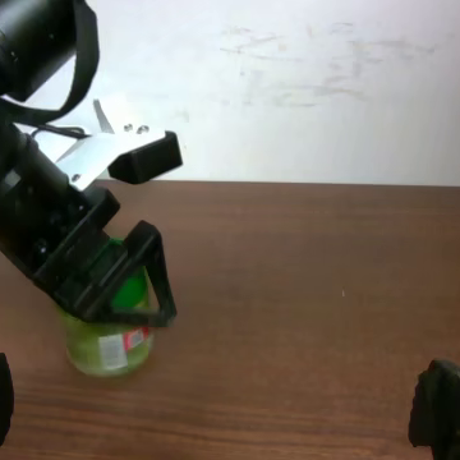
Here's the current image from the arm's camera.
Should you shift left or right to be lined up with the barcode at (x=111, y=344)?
Pretty sure it's left.

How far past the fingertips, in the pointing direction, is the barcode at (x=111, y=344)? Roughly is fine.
Around 0.16 m forward.

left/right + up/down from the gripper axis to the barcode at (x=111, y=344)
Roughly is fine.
The gripper should go 0.07 m left and 0.12 m down.

